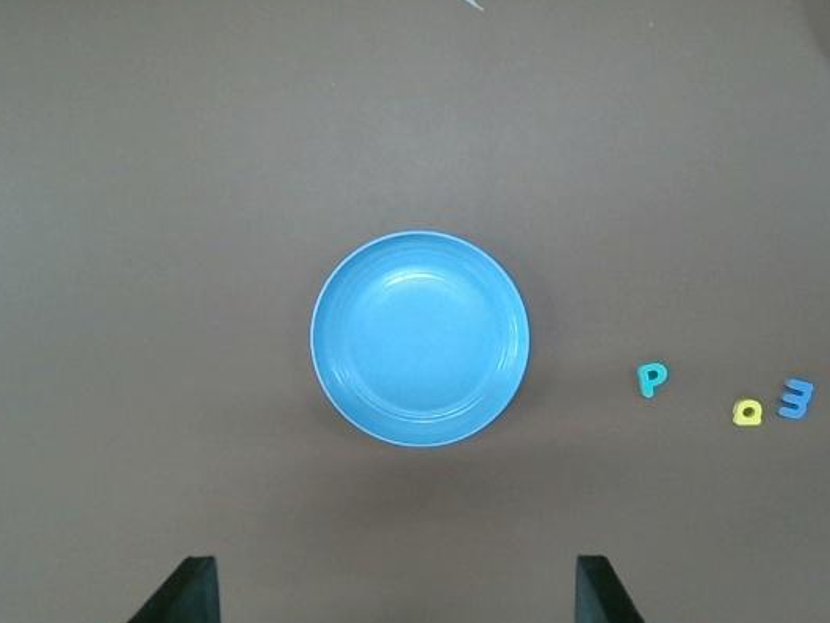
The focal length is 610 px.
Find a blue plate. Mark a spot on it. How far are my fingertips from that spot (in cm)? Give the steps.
Where the fingertips would meet: at (399, 569), depth ≈ 16.4 cm
Blue plate: at (422, 337), depth ≈ 56.6 cm
Forward = object depth - fingertip depth = 56.6 - 16.4 = 40.2 cm
Right of the fingertips ≈ -0.4 cm
Down from the fingertips ≈ -6.5 cm
Distance = √(forward² + right² + down²) = √(40.2² + (-0.4)² + (-6.5)²) = 40.7 cm
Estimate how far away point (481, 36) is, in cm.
53.7
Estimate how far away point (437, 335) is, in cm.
56.5
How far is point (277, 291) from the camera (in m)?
0.569
